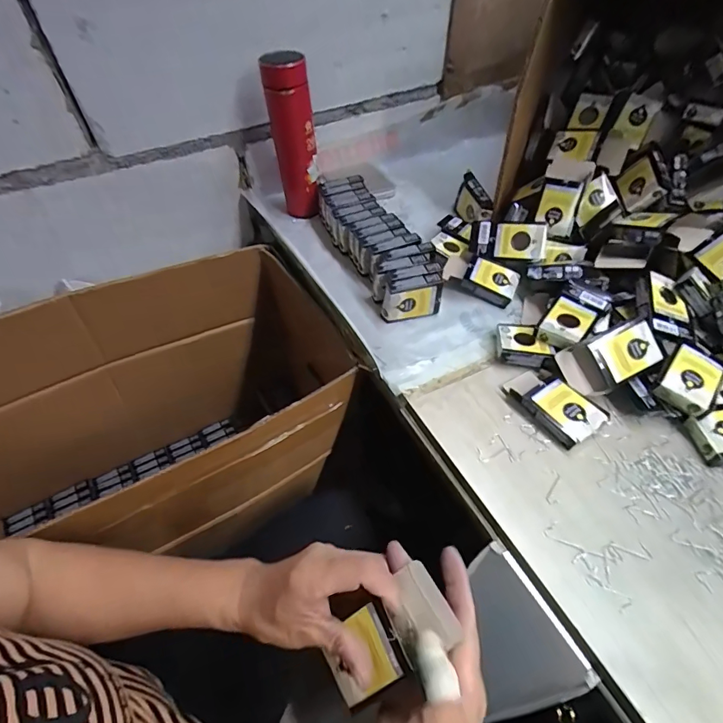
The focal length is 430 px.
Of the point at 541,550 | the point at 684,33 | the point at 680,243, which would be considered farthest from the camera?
the point at 684,33

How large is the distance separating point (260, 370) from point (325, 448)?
1.182ft

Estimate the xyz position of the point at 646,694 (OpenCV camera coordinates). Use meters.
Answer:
(0.206, 0.241, 0.313)

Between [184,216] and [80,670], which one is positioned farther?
[184,216]

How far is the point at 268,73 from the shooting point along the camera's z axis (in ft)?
1.901

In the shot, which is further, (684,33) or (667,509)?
(684,33)

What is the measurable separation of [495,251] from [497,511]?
0.368 m

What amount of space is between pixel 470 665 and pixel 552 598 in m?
0.133

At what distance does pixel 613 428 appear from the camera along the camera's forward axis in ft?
1.518

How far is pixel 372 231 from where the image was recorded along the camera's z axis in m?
0.619

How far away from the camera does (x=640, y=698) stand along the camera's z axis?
311mm

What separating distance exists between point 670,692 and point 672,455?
21.5 cm

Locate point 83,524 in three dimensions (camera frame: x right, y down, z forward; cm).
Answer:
(-27.4, 16.1, 42.7)

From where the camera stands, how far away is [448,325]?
57.0cm

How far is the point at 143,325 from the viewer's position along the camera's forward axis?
0.738 meters

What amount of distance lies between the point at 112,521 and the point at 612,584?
0.477 metres

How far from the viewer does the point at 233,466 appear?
0.507 metres

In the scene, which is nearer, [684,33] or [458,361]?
[458,361]

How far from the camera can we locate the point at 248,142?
28.77 inches

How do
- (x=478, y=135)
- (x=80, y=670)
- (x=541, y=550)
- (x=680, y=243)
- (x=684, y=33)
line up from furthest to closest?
1. (x=478, y=135)
2. (x=684, y=33)
3. (x=680, y=243)
4. (x=541, y=550)
5. (x=80, y=670)

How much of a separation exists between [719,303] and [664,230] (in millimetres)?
108

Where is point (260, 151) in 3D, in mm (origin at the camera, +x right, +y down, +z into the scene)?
(-173, -360, 740)

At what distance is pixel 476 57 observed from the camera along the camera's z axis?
87.4cm
